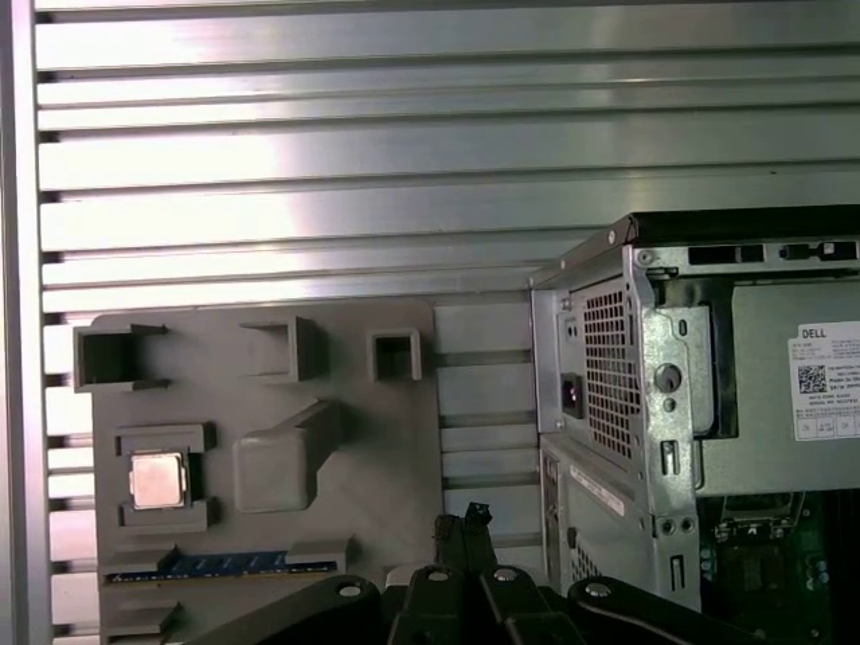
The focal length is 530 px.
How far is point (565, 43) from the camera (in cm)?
35.7
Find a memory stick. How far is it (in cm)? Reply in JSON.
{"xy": [230, 566], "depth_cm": 32.0}
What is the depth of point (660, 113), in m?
0.36
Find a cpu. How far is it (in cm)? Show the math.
Pixel: (156, 479)
Endpoints: (155, 452), (159, 509)
Size in pixels = √((159 - 155)² + (509 - 452)²) = 57 px
True size ≈ 3.4 cm
Distance = focal length · true size / size in pixels = 530 · 3.4 / 57 = 31.6 cm
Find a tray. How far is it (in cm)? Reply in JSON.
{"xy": [405, 445], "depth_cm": 34.2}
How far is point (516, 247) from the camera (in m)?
0.35
